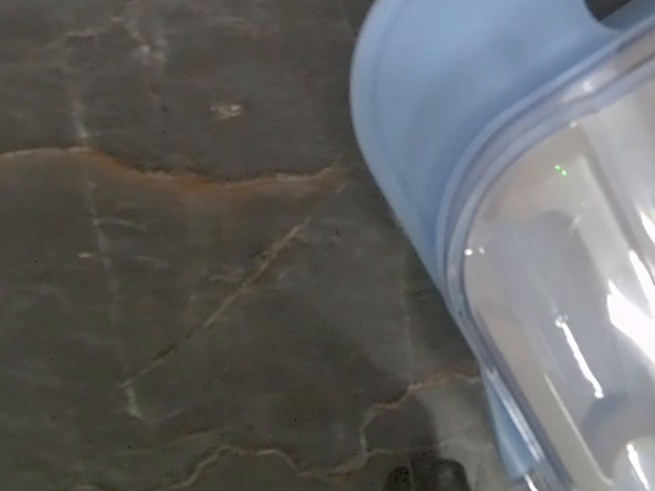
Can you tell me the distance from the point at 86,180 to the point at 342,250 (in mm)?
35

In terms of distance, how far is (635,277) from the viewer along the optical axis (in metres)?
0.07

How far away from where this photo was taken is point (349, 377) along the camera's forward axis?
0.10 meters

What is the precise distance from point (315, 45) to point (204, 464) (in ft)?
0.19

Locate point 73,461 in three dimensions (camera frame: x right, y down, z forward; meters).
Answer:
(-0.034, 0.027, 0.099)

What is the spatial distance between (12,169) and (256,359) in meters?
0.04

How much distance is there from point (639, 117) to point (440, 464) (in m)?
0.06

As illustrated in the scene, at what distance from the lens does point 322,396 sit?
98mm

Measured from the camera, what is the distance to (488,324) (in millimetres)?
80

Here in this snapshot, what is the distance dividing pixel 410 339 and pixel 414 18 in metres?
0.04

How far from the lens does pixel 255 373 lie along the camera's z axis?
97 mm

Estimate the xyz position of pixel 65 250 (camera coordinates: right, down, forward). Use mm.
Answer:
(-34, 0, 91)

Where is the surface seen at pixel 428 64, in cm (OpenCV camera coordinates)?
(1.4, -2.3, 8.1)

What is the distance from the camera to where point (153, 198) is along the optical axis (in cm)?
8.9

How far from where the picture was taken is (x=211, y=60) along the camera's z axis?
84 millimetres

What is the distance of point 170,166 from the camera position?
88 millimetres

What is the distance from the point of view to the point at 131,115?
86 millimetres

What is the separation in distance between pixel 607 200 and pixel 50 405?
0.257 ft
